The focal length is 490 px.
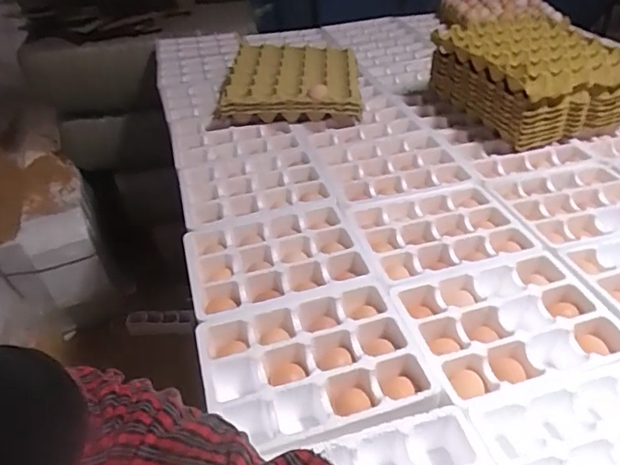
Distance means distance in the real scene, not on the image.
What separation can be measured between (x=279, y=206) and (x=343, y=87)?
0.41 m

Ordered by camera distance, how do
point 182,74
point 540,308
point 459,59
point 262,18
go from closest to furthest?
1. point 540,308
2. point 459,59
3. point 182,74
4. point 262,18

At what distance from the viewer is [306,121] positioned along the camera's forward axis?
1.05m

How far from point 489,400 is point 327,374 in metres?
0.17

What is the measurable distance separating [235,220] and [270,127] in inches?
13.52

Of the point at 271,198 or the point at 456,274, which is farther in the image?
the point at 271,198

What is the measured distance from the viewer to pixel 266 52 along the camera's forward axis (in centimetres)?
118.6

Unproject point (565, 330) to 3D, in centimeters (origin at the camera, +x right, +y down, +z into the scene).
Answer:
(31.1, 11.9, 59.0)

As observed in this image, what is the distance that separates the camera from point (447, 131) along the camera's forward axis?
1014 millimetres

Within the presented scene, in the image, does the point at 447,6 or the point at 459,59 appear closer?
the point at 459,59

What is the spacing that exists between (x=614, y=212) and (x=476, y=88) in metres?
0.38

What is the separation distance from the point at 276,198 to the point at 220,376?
0.35 metres

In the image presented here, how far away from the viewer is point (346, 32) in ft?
5.43

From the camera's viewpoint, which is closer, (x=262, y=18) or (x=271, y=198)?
(x=271, y=198)

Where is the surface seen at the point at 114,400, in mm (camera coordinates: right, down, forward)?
(-132, 114, 337)

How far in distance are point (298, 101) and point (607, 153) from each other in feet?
2.04

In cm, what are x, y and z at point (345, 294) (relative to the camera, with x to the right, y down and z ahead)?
(4.6, 8.1, 64.6)

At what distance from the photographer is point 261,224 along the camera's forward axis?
771 millimetres

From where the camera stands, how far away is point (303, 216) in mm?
789

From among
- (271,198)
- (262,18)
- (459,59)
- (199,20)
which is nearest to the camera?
(271,198)

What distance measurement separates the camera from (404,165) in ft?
3.02

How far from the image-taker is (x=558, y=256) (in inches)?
26.96

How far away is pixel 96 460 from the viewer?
12.12 inches
